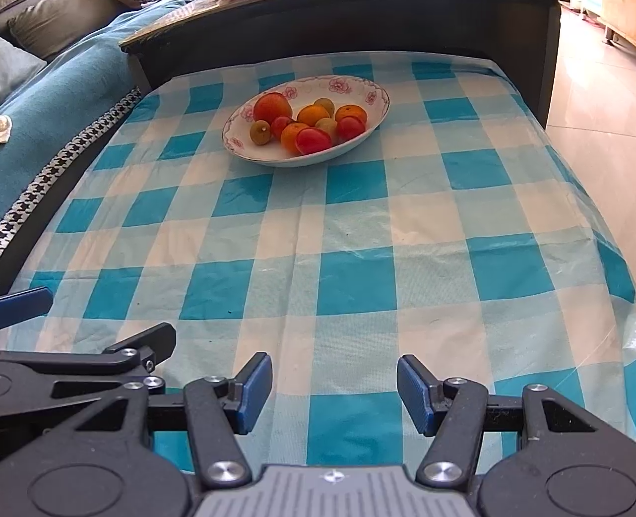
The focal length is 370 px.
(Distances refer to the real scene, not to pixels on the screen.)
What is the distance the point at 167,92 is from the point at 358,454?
56.5 centimetres

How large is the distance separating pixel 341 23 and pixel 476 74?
0.637 ft

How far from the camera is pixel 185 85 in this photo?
1.671 ft

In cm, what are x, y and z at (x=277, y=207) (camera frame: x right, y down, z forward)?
(-3.7, -4.6, 33.4)

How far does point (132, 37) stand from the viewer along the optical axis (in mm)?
445

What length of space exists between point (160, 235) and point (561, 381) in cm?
35.5

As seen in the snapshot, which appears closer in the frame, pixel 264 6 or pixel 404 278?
pixel 404 278

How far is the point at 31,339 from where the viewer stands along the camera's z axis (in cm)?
28.4

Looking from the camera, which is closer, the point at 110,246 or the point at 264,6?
the point at 110,246

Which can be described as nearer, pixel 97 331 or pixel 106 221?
pixel 97 331

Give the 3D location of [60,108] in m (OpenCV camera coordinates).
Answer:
(-0.371, -0.219, 0.404)

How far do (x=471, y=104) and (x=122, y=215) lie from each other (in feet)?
1.375

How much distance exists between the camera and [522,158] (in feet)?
1.002

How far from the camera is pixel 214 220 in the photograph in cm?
34.1

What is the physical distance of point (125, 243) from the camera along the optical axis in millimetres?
344

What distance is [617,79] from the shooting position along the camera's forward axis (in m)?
0.958

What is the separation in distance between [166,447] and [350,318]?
15.3 centimetres

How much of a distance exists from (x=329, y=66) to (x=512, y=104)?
25.6 centimetres

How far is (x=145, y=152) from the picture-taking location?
1.481ft

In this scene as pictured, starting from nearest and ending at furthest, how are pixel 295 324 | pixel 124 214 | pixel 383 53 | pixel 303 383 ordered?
pixel 303 383, pixel 295 324, pixel 124 214, pixel 383 53

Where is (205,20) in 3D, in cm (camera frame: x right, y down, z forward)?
(-15.8, -33.2, 41.9)

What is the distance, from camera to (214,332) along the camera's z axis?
0.261 metres

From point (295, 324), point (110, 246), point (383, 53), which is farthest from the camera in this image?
point (383, 53)
